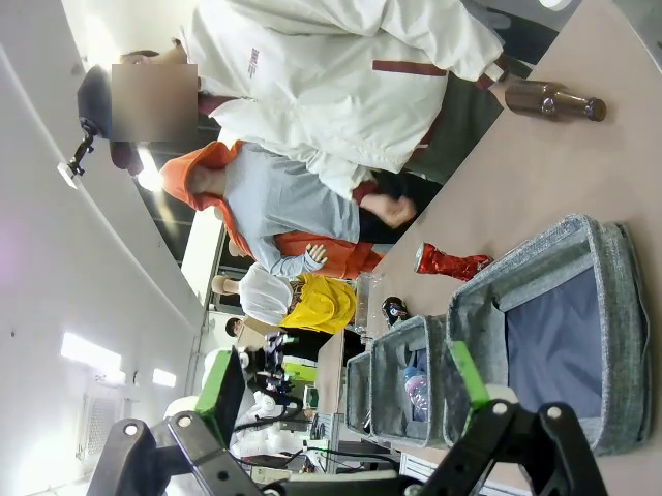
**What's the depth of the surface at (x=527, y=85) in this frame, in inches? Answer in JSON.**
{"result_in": 16.5}

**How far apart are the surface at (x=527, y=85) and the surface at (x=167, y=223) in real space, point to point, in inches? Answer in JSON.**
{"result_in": 166.3}

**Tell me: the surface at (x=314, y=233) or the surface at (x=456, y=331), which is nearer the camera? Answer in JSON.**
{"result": "surface at (x=456, y=331)"}

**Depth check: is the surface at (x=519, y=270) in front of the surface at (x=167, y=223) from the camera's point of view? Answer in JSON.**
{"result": true}

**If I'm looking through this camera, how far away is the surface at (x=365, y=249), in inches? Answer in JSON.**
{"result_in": 61.1}

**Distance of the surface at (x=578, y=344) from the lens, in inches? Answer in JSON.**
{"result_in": 13.3}

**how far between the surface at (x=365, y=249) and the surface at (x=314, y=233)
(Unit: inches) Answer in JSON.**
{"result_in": 9.6}

